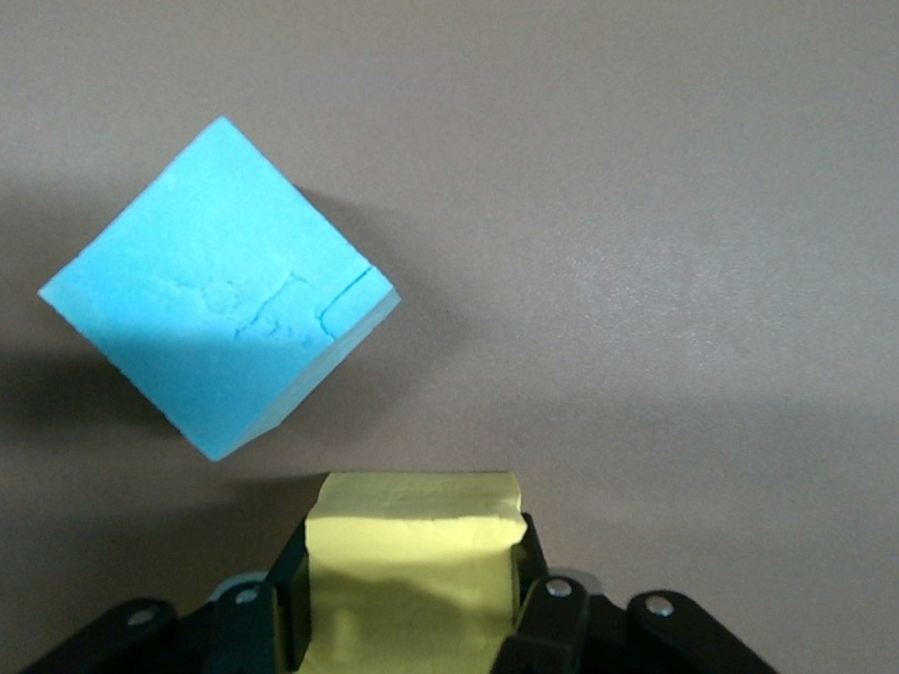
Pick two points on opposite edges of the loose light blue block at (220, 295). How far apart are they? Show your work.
Physical size ≈ 6.1 cm
Edges: (132, 384), (311, 205)
Size in pixels = √((311 − 132)² + (384 − 205)²) = 253 px
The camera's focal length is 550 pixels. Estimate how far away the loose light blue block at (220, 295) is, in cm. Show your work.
Distance = focal length × physical size / size in pixels = 550 × 6.1 / 253 = 13.3 cm
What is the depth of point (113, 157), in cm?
18.5
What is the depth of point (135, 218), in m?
0.13
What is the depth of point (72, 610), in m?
0.19
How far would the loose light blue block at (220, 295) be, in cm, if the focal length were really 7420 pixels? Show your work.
Distance = focal length × physical size / size in pixels = 7420 × 6.1 / 253 = 178.9 cm
